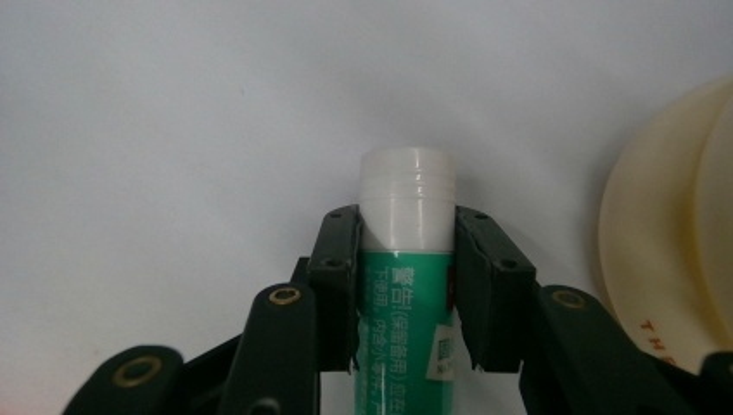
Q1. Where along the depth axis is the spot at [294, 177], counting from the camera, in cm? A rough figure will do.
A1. Around 12 centimetres.

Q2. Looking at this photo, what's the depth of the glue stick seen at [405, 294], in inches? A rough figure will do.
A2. Around 3 inches.

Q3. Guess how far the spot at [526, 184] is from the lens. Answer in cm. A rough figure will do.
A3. Around 12 centimetres.

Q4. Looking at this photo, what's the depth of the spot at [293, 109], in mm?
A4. Around 126 millimetres.

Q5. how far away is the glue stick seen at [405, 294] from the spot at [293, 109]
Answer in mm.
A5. Around 75 millimetres.

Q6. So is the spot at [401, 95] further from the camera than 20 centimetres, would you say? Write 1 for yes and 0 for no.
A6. 0

